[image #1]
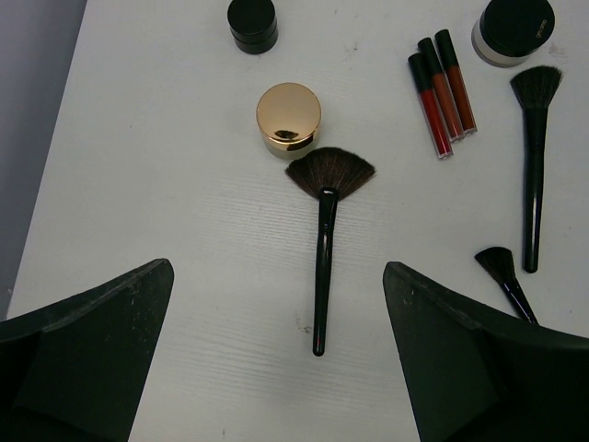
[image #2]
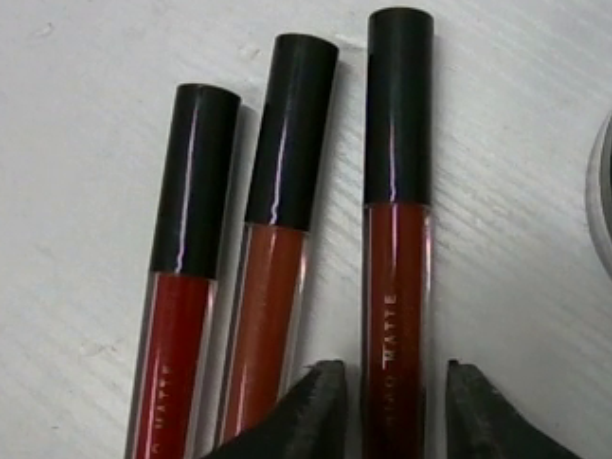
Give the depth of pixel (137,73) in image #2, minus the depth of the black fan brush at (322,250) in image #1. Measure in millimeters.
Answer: -154 mm
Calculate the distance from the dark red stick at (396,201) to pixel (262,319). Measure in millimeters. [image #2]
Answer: 34 mm
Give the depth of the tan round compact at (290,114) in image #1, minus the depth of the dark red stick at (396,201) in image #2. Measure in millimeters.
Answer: 156 mm
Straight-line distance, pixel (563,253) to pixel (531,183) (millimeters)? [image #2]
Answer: 16 mm
